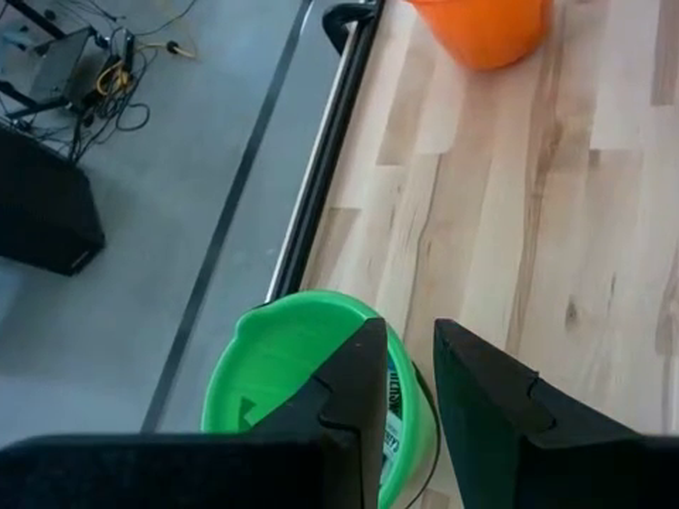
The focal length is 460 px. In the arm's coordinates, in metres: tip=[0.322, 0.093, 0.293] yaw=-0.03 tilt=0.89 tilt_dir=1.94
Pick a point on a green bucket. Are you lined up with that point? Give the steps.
Green bucket: pixel (290, 331)
Going straight down, the gripper lands at: (551, 434)
Offset right in the image ≈ -0.164 m
Offset up in the image ≈ 0.071 m
Image right, in the arm's axes = (cos(yaw), sin(yaw)) = (cos(-0.03), sin(-0.03)) = (1.000, -0.030)
Image up, in the arm's axes = (-sin(yaw), cos(yaw)) = (0.030, 1.000)
Move = offset right × image right + offset up × image up = -0.164 × (1.000, -0.030) + 0.071 × (0.030, 1.000) = (-0.162, 0.076) m
New position = tip + move = (0.322, 0.093) + (-0.162, 0.076) = (0.160, 0.169) m
Length of the move = √((-0.162)² + 0.076²) = 0.179 m
Lined up (within 0.02 m)? 0.179 ≥ 0.02, so no
